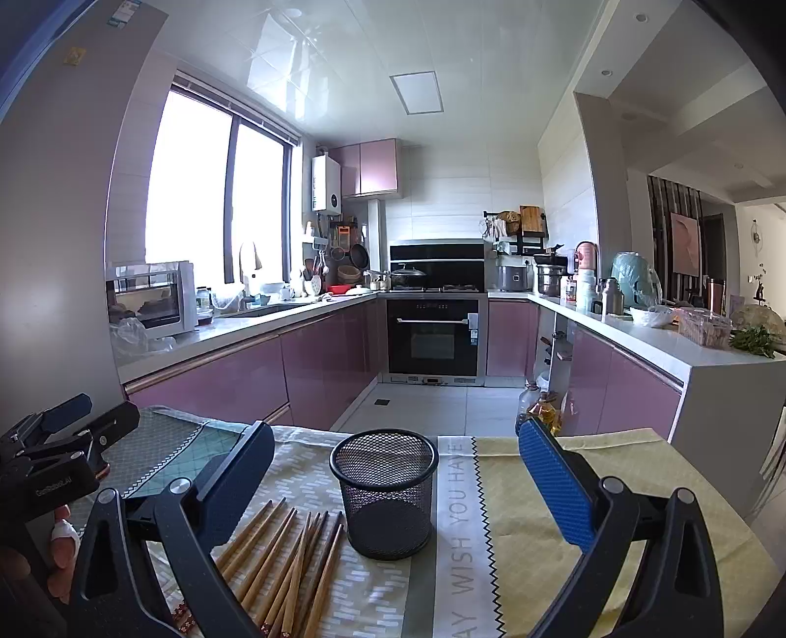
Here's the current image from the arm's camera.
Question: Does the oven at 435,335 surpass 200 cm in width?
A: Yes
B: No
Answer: B: No

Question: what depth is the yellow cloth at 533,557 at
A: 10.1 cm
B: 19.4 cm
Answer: B: 19.4 cm

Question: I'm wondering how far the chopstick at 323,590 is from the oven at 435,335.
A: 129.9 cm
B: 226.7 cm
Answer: B: 226.7 cm

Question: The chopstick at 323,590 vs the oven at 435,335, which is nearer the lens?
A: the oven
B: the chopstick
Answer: B: the chopstick

